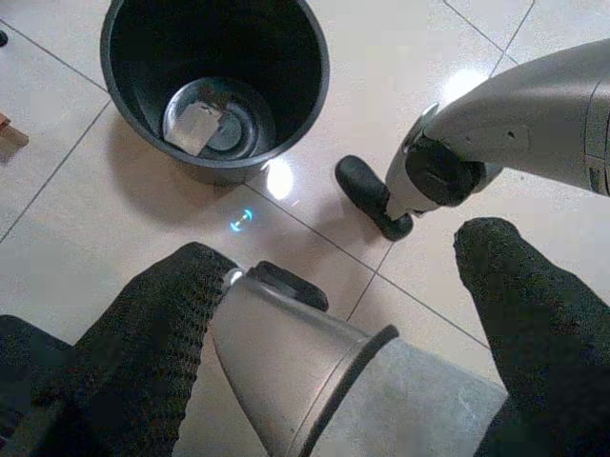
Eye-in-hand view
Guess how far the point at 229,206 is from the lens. 65.0 cm.
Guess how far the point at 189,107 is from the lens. 62.9 cm.
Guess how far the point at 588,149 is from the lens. 23.2 cm.
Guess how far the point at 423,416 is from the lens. 14.0 cm.
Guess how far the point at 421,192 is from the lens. 42.8 cm.
